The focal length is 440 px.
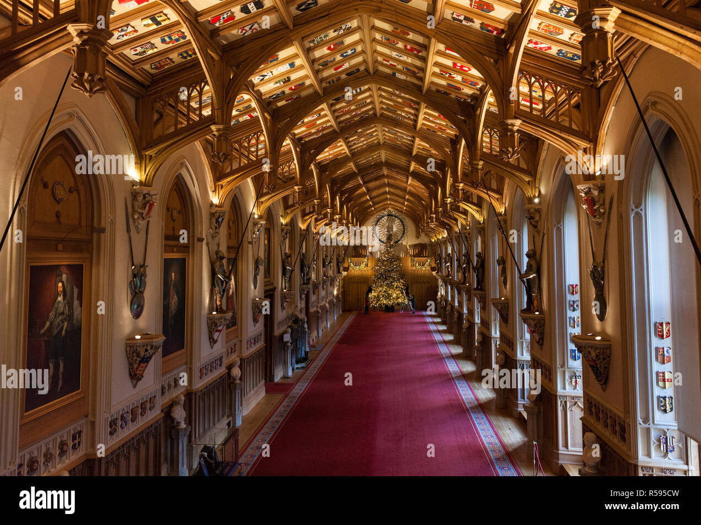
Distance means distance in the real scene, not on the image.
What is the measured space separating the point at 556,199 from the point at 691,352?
3.62 meters

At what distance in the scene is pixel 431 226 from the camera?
2594 centimetres

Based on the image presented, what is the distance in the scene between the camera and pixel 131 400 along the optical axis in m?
6.03

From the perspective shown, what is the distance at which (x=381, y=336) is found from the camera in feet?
70.1

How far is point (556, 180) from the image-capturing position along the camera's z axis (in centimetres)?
726

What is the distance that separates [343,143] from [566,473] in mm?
11772

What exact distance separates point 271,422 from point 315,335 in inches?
387

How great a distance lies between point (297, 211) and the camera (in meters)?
15.1

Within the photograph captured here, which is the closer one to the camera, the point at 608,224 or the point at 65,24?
the point at 65,24

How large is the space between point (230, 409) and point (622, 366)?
25.1 feet

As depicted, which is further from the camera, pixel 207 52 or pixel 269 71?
pixel 269 71

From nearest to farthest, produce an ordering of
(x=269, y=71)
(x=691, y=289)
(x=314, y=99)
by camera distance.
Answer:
(x=691, y=289) → (x=269, y=71) → (x=314, y=99)

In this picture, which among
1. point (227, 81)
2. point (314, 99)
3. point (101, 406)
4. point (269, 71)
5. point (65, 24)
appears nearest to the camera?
point (65, 24)

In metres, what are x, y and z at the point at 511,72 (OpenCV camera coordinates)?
(2.11, -2.50, 5.79)

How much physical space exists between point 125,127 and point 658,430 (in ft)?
24.5

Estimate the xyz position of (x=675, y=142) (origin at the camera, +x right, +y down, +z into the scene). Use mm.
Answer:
(3351, -1240, 4562)

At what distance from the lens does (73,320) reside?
506 centimetres

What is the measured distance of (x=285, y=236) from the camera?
46.2 feet

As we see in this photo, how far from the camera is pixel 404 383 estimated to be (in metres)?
13.0

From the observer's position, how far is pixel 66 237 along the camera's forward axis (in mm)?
4888

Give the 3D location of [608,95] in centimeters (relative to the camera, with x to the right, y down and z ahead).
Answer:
(315, -203, 539)

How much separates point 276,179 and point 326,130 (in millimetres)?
3787

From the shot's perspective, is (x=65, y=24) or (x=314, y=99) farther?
(x=314, y=99)
